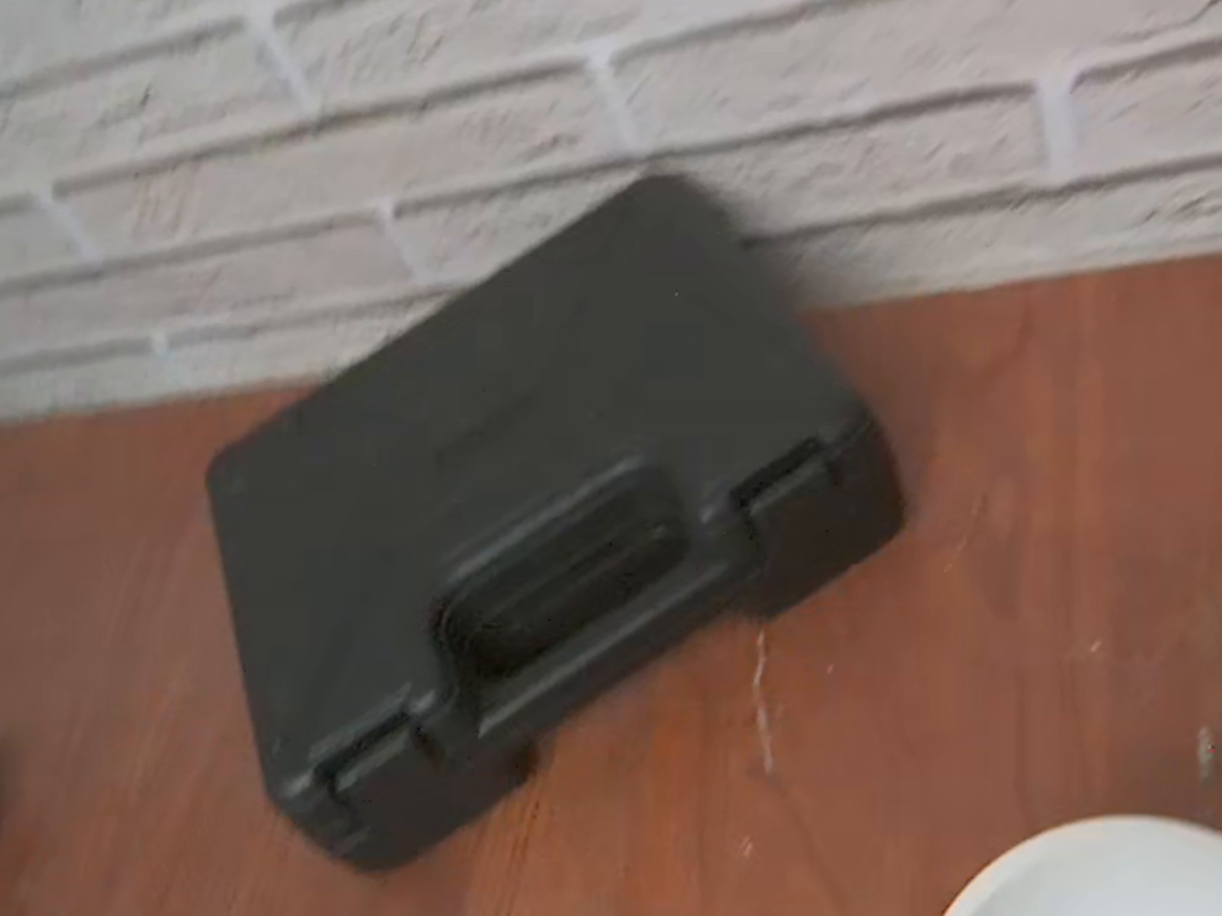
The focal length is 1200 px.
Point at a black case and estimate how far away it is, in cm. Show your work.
Pixel: (596, 463)
Edges: (249, 700), (803, 331)
Size in pixels = √((803 - 249)² + (700 - 331)²) = 666 px
Physical size ≈ 22.5 cm
Distance from the camera = focal length × physical size / size in pixels = 1200 × 22.5 / 666 = 40.5 cm
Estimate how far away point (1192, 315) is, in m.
0.457
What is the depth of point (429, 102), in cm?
52.2
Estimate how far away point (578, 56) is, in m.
0.490
